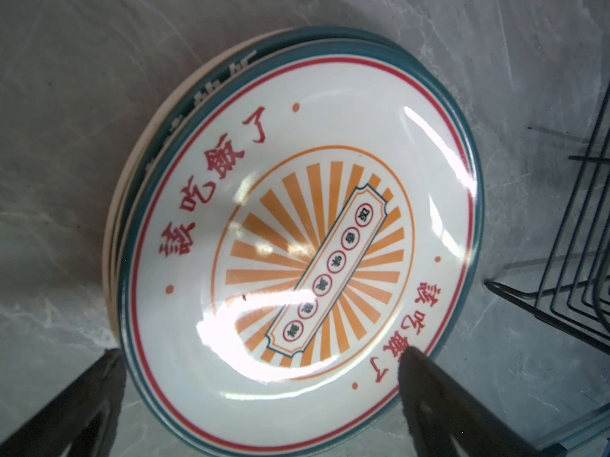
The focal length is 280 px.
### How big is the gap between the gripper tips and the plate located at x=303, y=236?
5.4cm in a straight line.

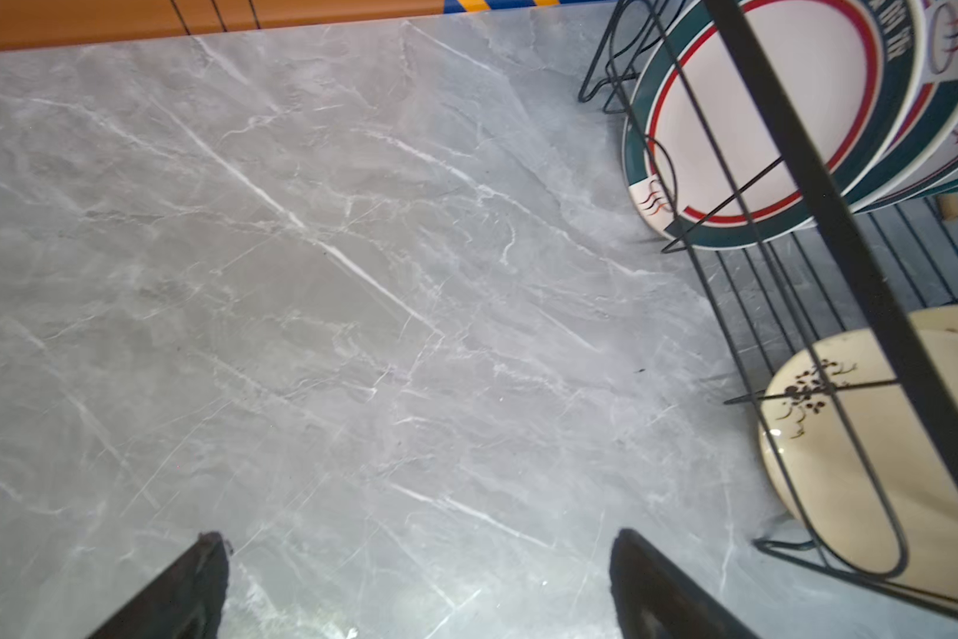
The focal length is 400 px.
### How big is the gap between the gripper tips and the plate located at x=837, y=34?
36.2cm in a straight line.

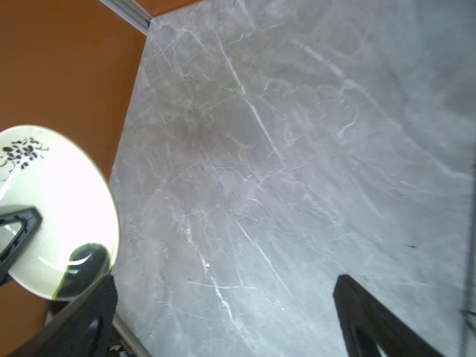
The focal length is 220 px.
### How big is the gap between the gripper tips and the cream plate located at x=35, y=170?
20.5cm in a straight line.

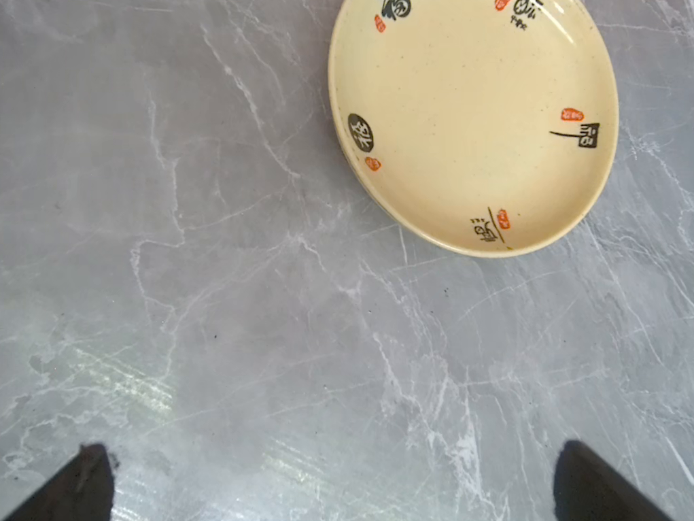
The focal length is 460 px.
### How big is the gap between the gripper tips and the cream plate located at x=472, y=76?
19.8cm in a straight line.

